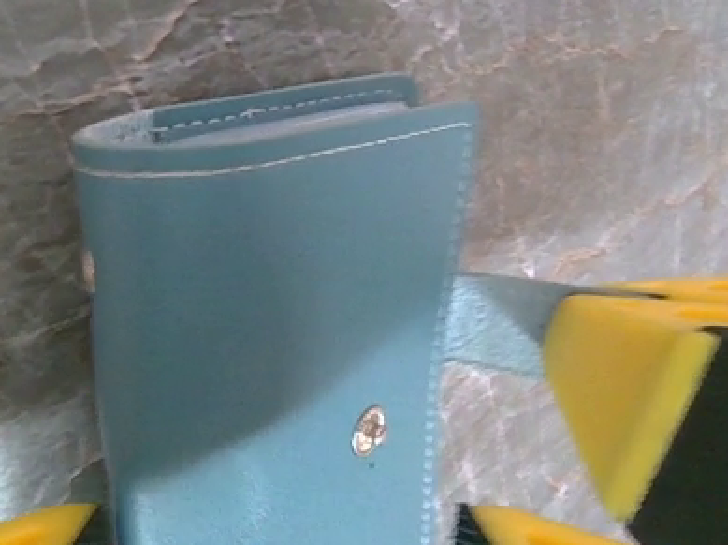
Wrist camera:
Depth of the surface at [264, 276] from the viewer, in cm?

Relative to the camera, the surface at [264, 276] sits at a depth of 10 centimeters.

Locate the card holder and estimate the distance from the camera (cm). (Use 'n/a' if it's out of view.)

[264, 381], 10 centimeters

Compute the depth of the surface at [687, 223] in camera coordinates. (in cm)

The z-distance from the camera to the surface at [687, 223] is 26 centimeters.

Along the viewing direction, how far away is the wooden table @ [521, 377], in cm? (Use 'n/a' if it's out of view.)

n/a

